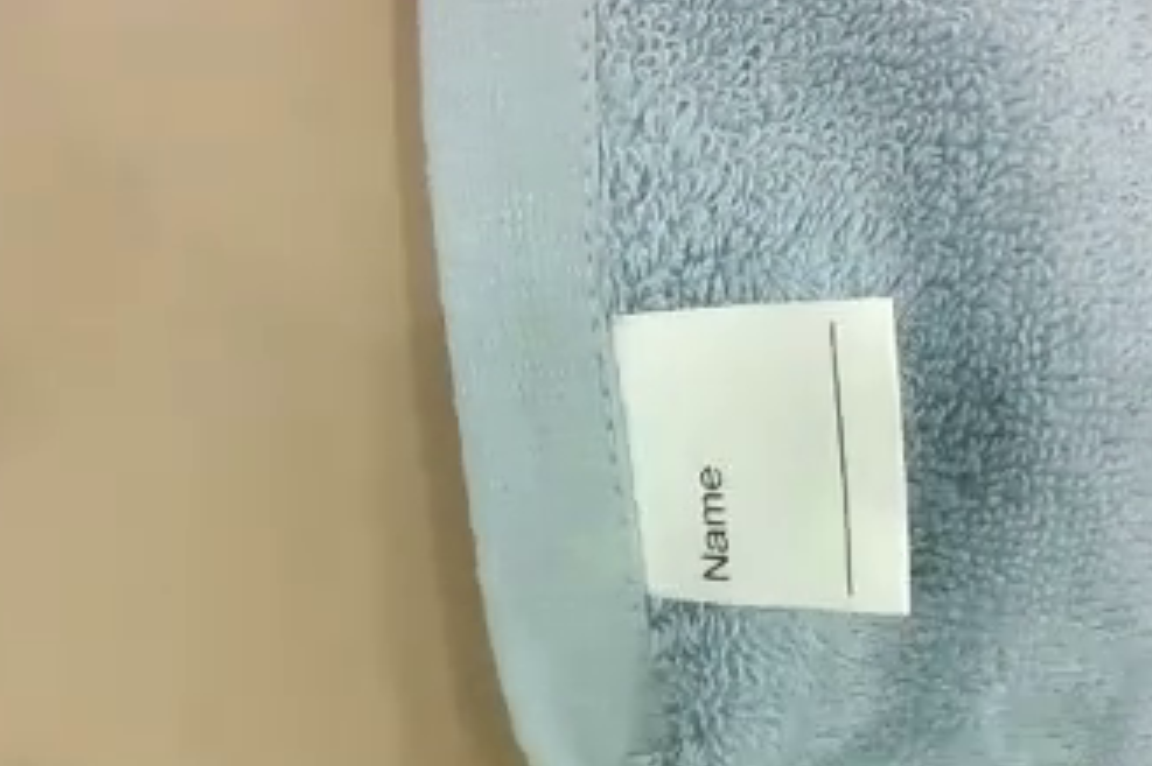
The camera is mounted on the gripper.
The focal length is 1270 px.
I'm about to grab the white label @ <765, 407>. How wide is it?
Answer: The breadth of the white label @ <765, 407> is about 3.0 cm.
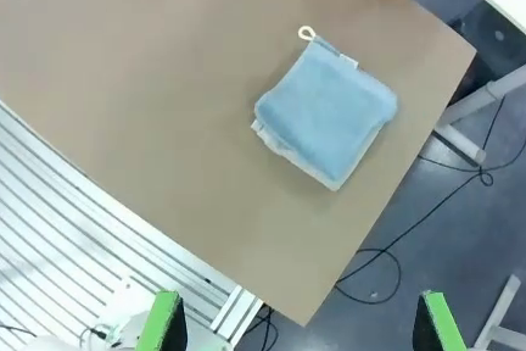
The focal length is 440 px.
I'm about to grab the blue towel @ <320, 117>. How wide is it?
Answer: The breadth of the blue towel @ <320, 117> is about 16.9 cm.
